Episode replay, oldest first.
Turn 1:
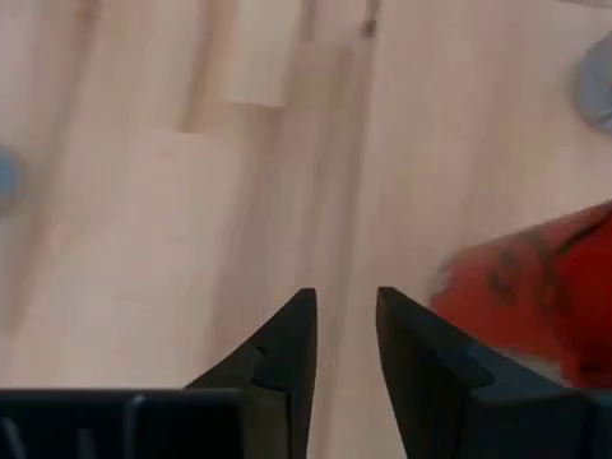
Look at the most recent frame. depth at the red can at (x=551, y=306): 4 inches.
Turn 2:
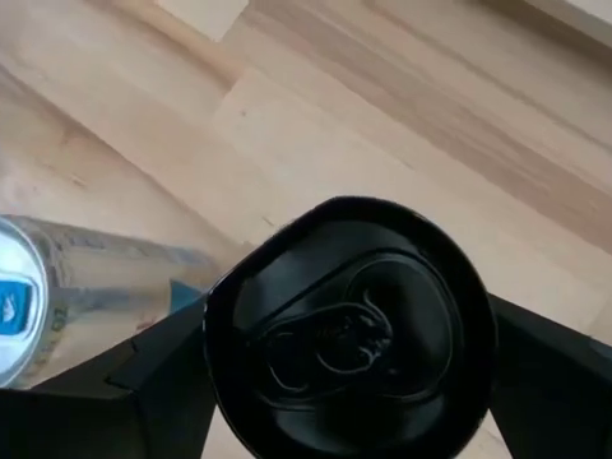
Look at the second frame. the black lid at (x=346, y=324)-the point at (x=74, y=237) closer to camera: The black lid at (x=346, y=324).
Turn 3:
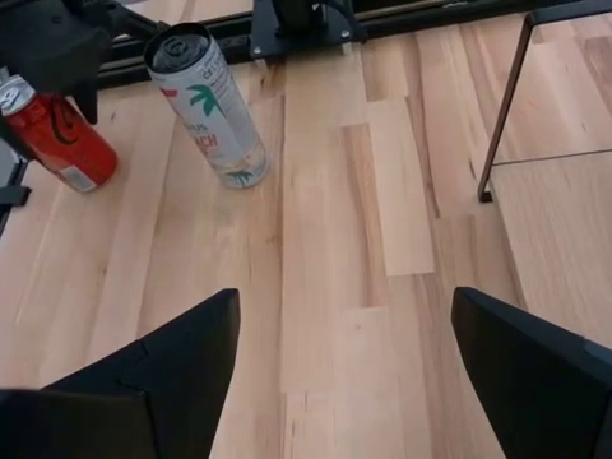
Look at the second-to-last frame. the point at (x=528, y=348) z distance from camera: 3 inches.
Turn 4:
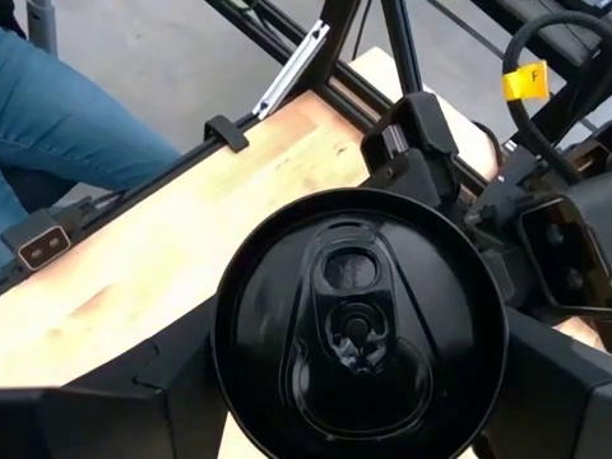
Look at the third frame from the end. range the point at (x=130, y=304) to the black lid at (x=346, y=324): 4 inches.
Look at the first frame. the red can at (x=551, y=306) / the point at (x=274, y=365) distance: 3 inches.
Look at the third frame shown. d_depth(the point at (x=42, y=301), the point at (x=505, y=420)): 13 inches.
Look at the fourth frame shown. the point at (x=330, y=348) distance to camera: 3 inches.
